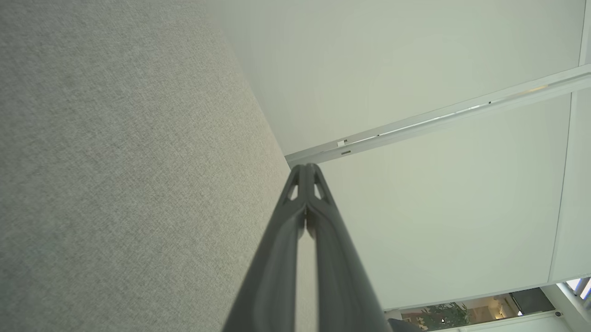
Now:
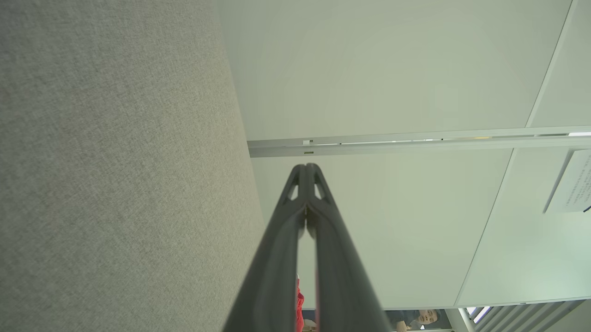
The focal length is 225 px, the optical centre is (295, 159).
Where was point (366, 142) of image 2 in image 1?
[403, 127]
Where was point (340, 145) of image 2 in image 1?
[376, 136]
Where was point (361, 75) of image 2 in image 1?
[380, 62]
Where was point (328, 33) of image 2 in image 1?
[337, 33]
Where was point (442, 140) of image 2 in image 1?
[490, 103]
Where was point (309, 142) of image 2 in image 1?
[344, 142]
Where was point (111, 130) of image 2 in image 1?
[175, 173]
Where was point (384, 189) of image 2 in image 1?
[436, 170]
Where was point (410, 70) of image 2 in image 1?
[431, 42]
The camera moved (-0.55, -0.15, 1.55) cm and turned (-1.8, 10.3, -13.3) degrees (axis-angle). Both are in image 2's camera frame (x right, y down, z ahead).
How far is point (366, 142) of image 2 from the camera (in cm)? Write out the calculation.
Same point in image 1: (403, 127)
Lens distortion: small
Without the rotation = (403, 127) rotated by (1.8, -10.3, 13.3) degrees = (362, 142)
Parallax in x = 362 - 366 = -4 px, too small to triangulate
Estimated depth: about 75.5 cm
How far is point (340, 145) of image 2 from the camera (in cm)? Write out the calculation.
Same point in image 1: (376, 136)
Lens distortion: small
Without the rotation = (376, 136) rotated by (1.8, -10.3, 13.3) degrees = (337, 144)
Parallax in x = 337 - 340 = -3 px, too small to triangulate
Estimated depth: about 76.6 cm
